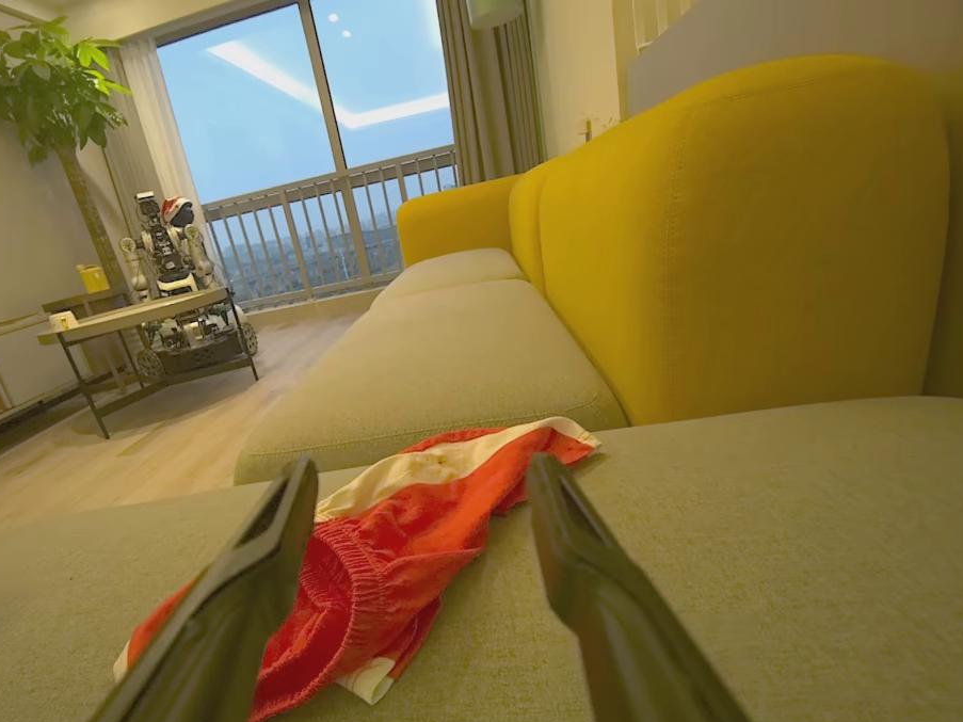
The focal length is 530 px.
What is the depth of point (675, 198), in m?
0.502
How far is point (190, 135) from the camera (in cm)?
320.9
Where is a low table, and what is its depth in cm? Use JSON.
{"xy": [146, 315], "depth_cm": 191.4}
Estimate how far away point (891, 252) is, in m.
0.464
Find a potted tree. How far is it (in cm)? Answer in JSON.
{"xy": [49, 84], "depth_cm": 223.2}
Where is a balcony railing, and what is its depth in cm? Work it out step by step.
Location: (328, 212)
Opposite edges: (327, 174), (352, 287)
Size in the image = sqrt((352 - 327)^2 + (287 - 174)^2) = 116 px
Physical size ≈ 70.0 cm
Depth = focal length * physical size / size in the image = 530 * 70.0 / 116 = 319.8 cm
